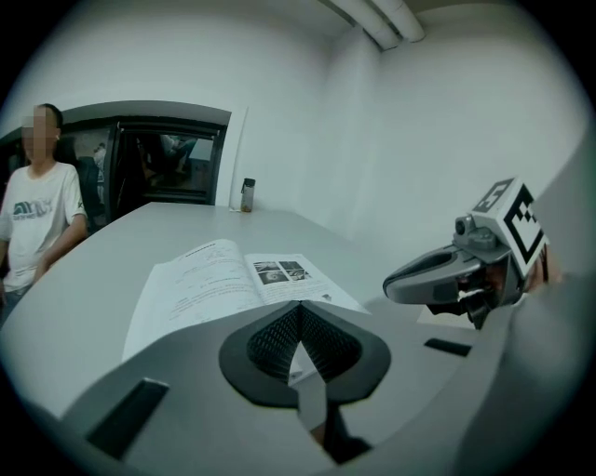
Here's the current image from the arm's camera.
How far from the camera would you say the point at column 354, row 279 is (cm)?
32.8 cm

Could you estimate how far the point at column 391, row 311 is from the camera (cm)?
23.1 cm

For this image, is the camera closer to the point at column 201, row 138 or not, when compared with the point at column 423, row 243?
no

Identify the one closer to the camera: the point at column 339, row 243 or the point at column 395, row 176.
the point at column 339, row 243

